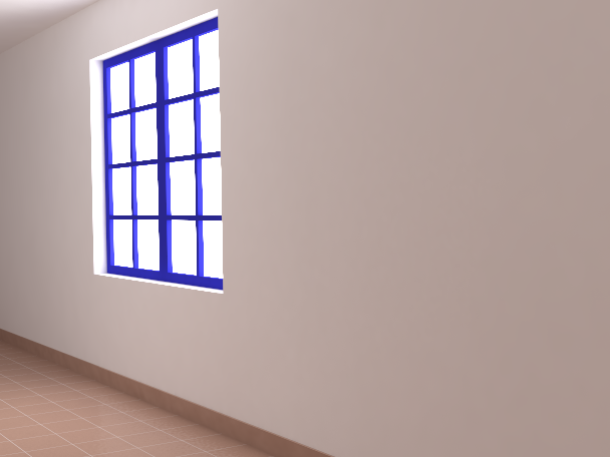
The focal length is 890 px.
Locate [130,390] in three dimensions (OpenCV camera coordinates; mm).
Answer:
(-1065, 992, 5389)

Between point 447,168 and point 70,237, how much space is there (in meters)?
3.73

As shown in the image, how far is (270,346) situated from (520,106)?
1754mm

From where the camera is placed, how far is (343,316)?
144 inches

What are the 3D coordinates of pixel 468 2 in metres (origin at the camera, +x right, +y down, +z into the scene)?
(0.55, -0.77, 3.06)

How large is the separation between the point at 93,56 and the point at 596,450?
418 centimetres

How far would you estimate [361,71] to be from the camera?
11.6 ft

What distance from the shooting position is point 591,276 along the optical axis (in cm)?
270

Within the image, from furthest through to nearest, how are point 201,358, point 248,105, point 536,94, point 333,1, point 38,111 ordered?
1. point 38,111
2. point 201,358
3. point 248,105
4. point 333,1
5. point 536,94

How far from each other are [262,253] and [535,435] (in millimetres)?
1652

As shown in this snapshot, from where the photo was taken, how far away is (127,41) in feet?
17.4

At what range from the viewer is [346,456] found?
3679 mm

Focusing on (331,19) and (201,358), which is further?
(201,358)

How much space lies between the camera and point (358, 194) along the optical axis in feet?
11.7

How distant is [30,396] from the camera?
536 cm

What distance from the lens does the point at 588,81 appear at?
8.81 feet

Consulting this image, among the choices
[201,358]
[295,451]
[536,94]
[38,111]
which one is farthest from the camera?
[38,111]

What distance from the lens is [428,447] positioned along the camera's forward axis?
3.28m

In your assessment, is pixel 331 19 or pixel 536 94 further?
pixel 331 19

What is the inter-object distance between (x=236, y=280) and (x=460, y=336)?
4.91 ft

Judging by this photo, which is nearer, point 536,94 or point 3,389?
point 536,94

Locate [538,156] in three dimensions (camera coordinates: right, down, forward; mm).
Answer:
(722, -224, 2840)

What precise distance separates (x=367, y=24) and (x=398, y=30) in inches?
7.3
